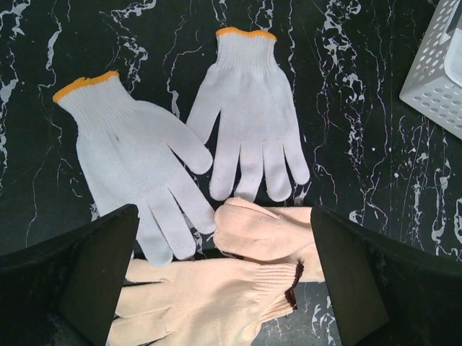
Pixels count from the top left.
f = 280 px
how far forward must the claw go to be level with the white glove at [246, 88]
8.8 inches.

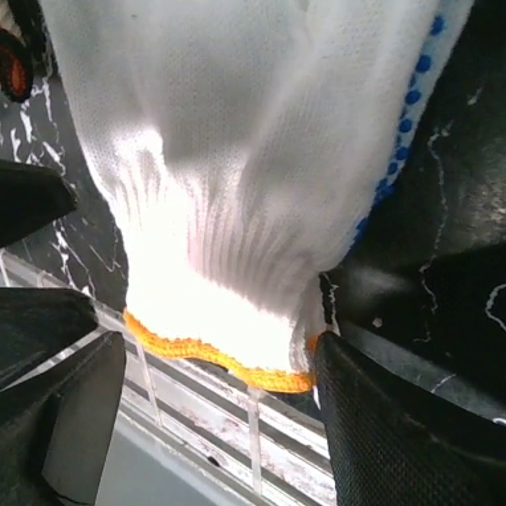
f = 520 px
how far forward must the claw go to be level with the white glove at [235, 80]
1.5 inches.

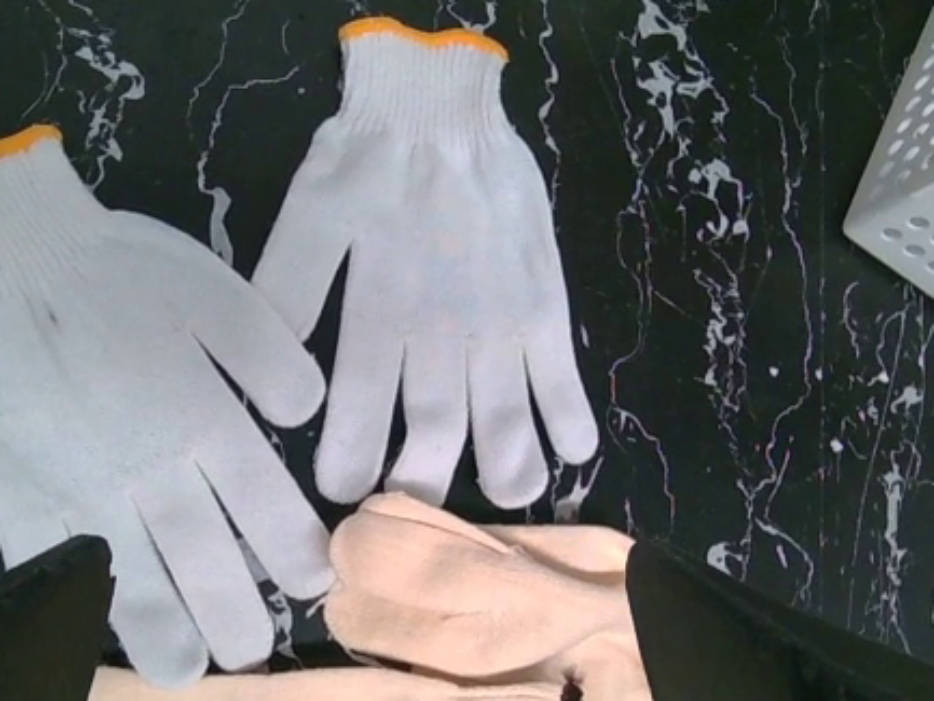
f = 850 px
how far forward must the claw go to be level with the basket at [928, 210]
10.0 inches.

